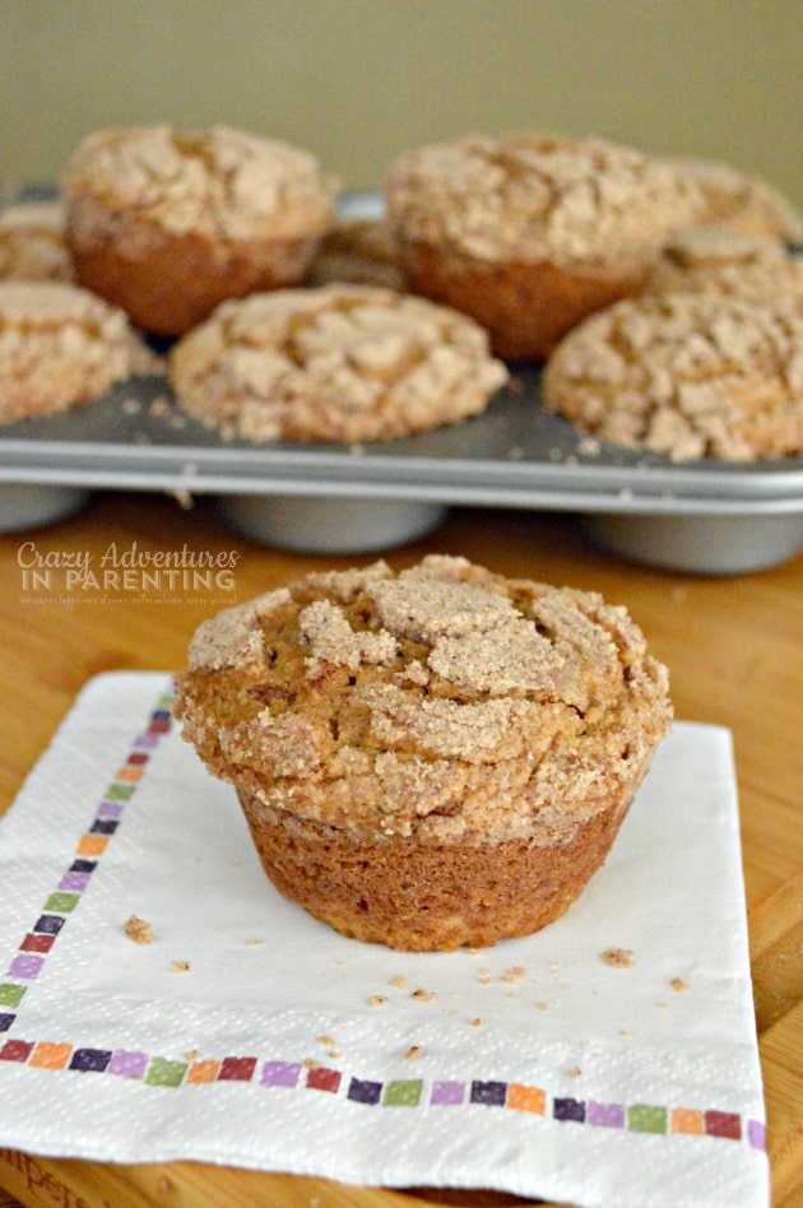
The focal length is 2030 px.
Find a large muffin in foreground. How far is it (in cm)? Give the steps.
Position in the image: (426, 743)
Endpoints: (177, 712), (648, 766)
Size in the image = sqrt((648 - 177)^2 + (766 - 712)^2) = 474 px
Physical size: about 8.4 cm
Depth = focal length * physical size / size in the image = 2030 * 8.4 / 474 = 36.0 cm
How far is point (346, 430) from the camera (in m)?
0.506
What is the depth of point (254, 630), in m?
0.378
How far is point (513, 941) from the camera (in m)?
0.372
